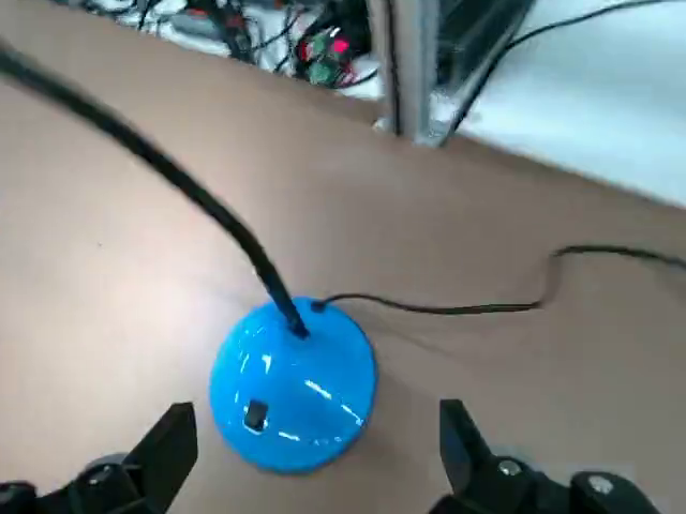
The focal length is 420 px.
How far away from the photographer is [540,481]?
0.097 metres

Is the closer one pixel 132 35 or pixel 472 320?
pixel 472 320

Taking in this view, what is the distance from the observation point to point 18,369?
1.299ft

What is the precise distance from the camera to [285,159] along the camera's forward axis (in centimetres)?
45.5

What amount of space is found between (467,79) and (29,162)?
554 mm

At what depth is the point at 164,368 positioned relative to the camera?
372 mm

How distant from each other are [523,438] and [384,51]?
0.328m

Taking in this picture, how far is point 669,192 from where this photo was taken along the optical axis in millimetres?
369

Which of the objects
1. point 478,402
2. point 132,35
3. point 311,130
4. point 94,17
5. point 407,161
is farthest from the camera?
point 94,17

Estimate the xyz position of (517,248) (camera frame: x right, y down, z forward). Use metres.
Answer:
(0.152, -0.009, 0.365)

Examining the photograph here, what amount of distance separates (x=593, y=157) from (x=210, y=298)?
394 mm

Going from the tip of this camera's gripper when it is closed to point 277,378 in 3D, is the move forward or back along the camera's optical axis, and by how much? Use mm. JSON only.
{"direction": "forward", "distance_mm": 177}

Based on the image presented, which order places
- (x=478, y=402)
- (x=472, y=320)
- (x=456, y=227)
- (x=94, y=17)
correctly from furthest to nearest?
(x=94, y=17)
(x=456, y=227)
(x=472, y=320)
(x=478, y=402)

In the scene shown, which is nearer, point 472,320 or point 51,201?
point 472,320

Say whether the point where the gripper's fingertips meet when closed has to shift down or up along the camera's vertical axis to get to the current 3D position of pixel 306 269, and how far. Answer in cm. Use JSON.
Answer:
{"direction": "up", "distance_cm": 4.5}

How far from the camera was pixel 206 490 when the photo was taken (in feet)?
1.052

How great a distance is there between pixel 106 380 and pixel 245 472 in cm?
16.0

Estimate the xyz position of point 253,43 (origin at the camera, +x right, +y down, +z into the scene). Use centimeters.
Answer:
(-12.5, -29.6, 56.6)

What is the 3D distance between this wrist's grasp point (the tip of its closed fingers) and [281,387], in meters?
0.185

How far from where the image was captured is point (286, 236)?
412 mm

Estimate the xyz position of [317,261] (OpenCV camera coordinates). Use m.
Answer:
(-0.025, 0.003, 0.393)

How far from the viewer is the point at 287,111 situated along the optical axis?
0.487 m

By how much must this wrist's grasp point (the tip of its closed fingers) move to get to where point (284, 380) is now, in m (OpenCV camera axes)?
(-0.039, 0.043, 0.176)

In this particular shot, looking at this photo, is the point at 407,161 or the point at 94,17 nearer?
the point at 407,161

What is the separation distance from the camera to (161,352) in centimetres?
37.9

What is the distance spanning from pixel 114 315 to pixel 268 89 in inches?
12.37

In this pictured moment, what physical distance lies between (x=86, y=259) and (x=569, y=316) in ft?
1.558
